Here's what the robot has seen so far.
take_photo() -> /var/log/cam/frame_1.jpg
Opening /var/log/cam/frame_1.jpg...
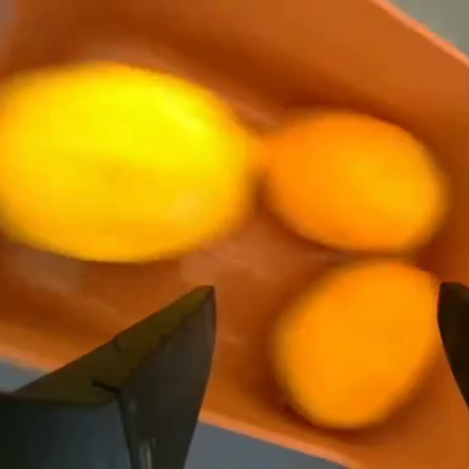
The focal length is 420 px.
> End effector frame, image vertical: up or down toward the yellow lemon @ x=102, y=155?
Up
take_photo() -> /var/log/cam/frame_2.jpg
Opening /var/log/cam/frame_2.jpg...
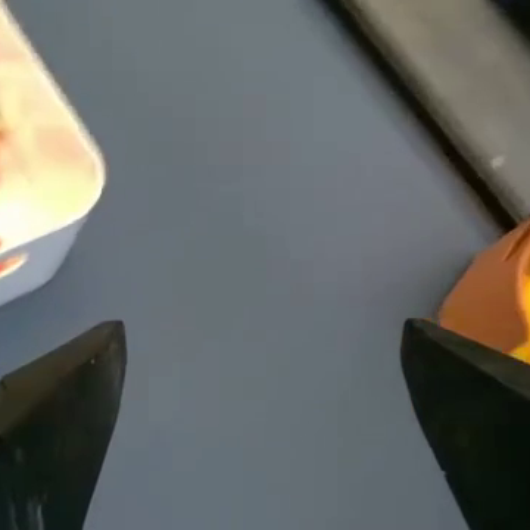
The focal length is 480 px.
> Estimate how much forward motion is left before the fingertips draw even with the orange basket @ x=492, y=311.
14.6 cm
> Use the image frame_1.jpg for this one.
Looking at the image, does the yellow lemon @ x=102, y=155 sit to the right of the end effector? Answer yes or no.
No
